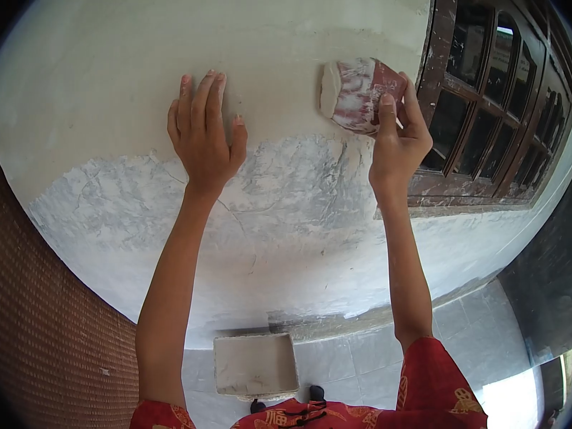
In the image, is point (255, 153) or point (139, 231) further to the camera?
point (139, 231)

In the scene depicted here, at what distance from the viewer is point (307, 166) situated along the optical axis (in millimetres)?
333

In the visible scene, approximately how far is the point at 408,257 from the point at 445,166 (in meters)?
0.324

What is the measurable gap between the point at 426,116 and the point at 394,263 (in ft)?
0.897

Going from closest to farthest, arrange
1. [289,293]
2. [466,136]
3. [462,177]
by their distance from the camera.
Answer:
1. [466,136]
2. [462,177]
3. [289,293]

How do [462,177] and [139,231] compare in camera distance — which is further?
[462,177]

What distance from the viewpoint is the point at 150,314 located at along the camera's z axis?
0.196 m

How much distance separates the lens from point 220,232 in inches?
16.39

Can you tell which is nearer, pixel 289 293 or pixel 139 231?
pixel 139 231

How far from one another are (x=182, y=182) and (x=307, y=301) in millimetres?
592

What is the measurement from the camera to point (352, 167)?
1.131ft

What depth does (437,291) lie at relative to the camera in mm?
1030

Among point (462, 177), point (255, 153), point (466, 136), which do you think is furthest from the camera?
point (462, 177)

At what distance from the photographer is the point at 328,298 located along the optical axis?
742 millimetres

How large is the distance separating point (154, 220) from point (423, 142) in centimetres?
44.4

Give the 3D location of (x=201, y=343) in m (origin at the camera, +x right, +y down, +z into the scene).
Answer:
(-0.526, 0.788, 1.107)

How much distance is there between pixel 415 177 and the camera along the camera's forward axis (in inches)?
16.49

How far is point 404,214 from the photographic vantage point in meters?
0.231

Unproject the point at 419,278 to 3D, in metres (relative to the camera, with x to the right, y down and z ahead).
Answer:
(0.184, 0.087, 0.253)

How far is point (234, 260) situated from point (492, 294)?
2511mm

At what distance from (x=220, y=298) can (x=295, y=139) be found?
542 millimetres

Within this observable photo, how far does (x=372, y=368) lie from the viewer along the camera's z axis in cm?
112.4

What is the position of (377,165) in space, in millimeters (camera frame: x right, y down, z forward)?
(101, -55, 225)
